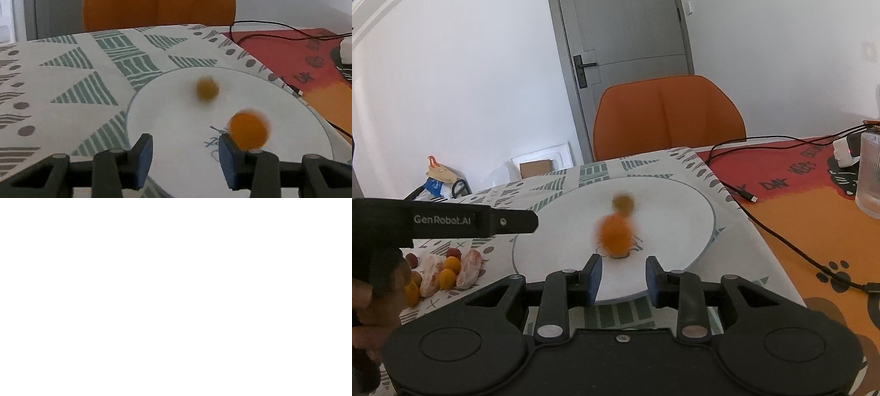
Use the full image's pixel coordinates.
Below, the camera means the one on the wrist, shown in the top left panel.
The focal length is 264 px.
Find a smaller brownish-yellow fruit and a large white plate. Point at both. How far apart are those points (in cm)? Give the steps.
Smaller brownish-yellow fruit: pixel (206, 89), depth ≈ 30.7 cm
Large white plate: pixel (161, 109), depth ≈ 26.6 cm
Difference across the image ≈ 5.2 cm
Depth difference = 30.7 - 26.6 = 4.1 cm
Total distance = √(difference across the image² + depth difference²) = √(5.2² + 4.1²) = 6.6 cm
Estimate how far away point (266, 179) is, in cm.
7.9
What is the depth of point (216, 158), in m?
0.249
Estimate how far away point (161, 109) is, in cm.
26.6
